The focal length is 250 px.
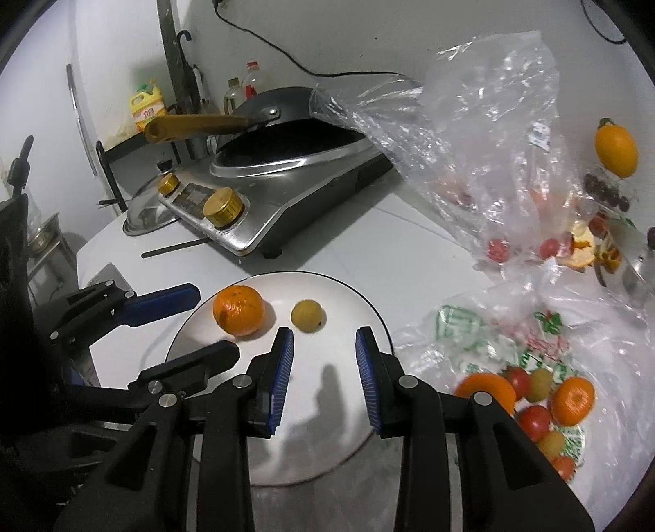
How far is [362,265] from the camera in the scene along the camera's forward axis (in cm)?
26.9

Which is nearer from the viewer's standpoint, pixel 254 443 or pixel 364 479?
pixel 364 479

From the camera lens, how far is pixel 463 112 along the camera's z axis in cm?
17.9

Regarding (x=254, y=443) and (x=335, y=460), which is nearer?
(x=335, y=460)

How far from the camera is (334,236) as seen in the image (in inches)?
12.39

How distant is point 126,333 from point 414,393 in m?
0.322

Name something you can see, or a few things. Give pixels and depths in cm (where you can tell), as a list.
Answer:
- printed bag (544, 346)
- plate (360, 310): 19.0 cm

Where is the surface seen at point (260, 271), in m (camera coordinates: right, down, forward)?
(-0.072, 0.005, 0.285)

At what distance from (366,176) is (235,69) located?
691 millimetres

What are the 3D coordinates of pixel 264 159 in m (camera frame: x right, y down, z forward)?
(-0.078, -0.140, 0.301)

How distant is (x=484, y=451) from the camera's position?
4.3 centimetres

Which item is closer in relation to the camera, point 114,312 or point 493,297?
point 114,312

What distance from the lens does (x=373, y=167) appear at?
0.352m

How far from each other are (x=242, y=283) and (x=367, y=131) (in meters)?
0.256

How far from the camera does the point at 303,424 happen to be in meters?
0.149

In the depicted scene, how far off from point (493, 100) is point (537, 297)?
0.187 metres

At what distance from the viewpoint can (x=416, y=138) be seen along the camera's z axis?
29.5cm

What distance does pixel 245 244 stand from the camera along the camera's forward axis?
0.214 metres
